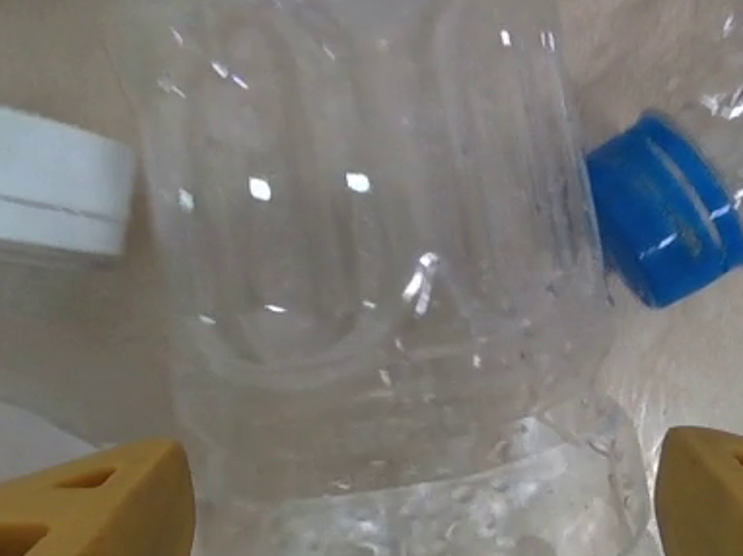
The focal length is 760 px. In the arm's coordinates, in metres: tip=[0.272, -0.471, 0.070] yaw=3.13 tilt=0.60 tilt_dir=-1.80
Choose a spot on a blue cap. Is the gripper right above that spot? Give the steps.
Blue cap: at (673, 224)
Going straight down, the gripper lands at: (383, 412)
Error right in the picture ≈ 0.043 m
Error up in the picture ≈ 0.032 m
Picture right, in the arm's axes = (cos(yaw), sin(yaw)) = (cos(3.13), sin(3.13)) = (-1.000, 0.012)
Picture up, in the arm's axes = (-sin(yaw), cos(yaw)) = (-0.012, -1.000)
Move = error right * picture right + error up * picture up = 0.043 * (-1.000, 0.012) + 0.032 * (-0.012, -1.000) = (-0.043, -0.031) m
Goal = tip + move = (0.272, -0.471) + (-0.043, -0.031) = (0.229, -0.502) m
Length of the move = sqrt((-0.043)^2 + (-0.031)^2) = 0.053 m
Lined up (within 0.02 m)? 0.053 >= 0.02, so no
